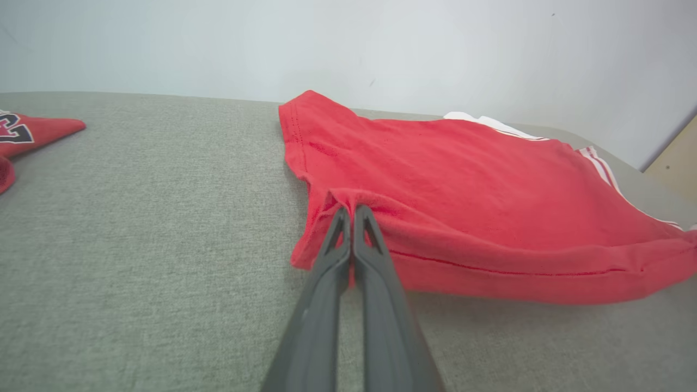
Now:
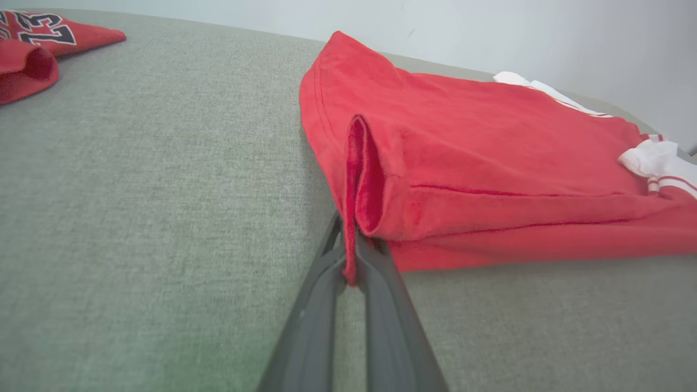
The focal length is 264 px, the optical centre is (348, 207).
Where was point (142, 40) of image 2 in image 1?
[102, 126]
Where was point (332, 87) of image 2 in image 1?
[288, 160]
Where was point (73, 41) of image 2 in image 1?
[30, 139]
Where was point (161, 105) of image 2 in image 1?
[117, 201]
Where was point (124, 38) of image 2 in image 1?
[83, 127]
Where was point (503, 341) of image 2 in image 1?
out of view
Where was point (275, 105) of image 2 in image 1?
[230, 187]
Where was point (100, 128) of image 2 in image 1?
[54, 234]
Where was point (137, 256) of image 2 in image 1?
[87, 374]
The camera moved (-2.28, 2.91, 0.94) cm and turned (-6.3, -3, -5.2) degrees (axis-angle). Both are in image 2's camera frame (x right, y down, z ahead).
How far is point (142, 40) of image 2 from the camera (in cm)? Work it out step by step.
Same point in image 1: (102, 126)
Lens distortion: too large to triangulate
Depth by eye: about 22.6 cm
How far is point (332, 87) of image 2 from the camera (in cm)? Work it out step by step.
Same point in image 1: (288, 160)
Lens distortion: small
Without the rotation = (288, 160) rotated by (6.3, 3, 5.2) degrees = (307, 125)
Parallax in y = 125 - 87 = 38 px
Pixels from centre = 125 - 207 = -82 px
Depth = (focal length * move down - pixels from centre * move ahead) / parallax = (264 * 2.91 - (-82) * 0.94) / 38 = (768.24 - (-77.08)) / 38 = 845.32 / 38 = 22.2 cm
